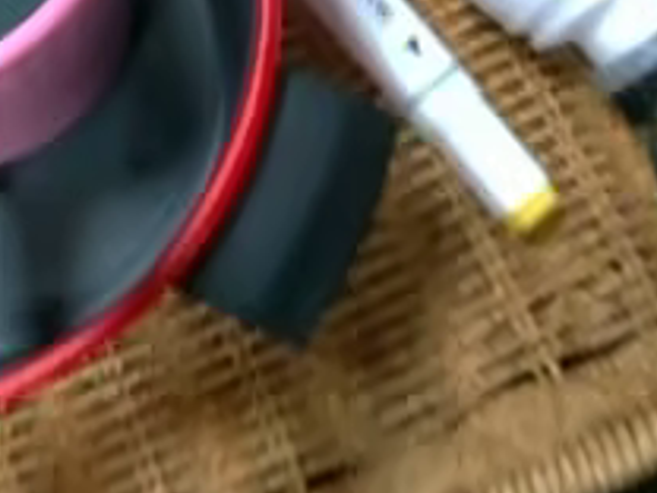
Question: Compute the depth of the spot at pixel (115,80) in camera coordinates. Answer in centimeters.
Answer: about 20.7 centimeters

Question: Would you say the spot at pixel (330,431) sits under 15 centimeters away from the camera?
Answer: no

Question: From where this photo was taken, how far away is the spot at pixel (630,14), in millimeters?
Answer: about 216 millimeters

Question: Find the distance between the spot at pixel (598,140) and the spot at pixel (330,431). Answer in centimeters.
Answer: about 9.2 centimeters

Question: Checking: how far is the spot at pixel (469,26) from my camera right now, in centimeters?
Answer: about 24.2 centimeters

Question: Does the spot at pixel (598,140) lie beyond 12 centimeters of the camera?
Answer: yes

